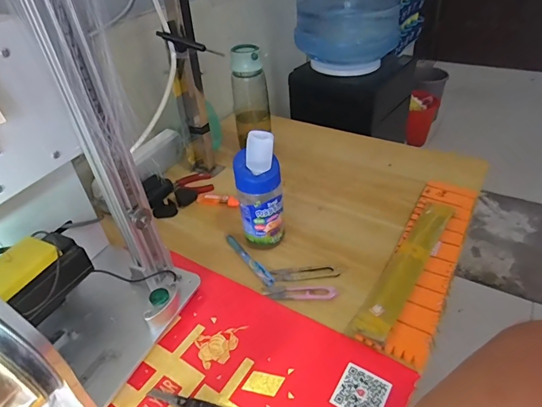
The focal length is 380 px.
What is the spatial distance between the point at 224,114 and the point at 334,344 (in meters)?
0.546

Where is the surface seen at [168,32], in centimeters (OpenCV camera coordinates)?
(-16.1, -26.8, 60.0)

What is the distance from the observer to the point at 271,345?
456mm

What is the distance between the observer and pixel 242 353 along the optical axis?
17.82 inches

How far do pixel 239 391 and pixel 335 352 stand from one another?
0.117 meters

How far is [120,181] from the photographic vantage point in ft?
1.382

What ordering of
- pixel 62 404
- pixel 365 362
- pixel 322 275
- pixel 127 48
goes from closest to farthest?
pixel 62 404 < pixel 365 362 < pixel 322 275 < pixel 127 48

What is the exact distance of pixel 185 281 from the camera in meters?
0.519

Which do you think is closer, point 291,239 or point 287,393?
point 287,393

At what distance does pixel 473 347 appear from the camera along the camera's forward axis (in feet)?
3.805

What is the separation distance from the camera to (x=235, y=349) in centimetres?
45.7

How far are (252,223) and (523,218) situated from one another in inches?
54.05

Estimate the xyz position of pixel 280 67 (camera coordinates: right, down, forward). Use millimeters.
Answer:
(28, -377, 1045)

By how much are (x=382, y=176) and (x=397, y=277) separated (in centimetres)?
25.8

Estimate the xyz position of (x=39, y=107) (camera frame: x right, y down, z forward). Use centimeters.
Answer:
(-24.4, -10.1, 40.9)

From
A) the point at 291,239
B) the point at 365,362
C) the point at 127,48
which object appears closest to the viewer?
the point at 365,362

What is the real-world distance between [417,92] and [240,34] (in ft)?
4.032

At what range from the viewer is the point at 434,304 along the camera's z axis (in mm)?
471

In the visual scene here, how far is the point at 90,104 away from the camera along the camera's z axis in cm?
36.6

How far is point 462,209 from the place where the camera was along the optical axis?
599 millimetres

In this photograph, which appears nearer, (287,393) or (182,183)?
(287,393)

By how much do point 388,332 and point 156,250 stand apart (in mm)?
310

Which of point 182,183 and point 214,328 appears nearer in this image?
point 214,328
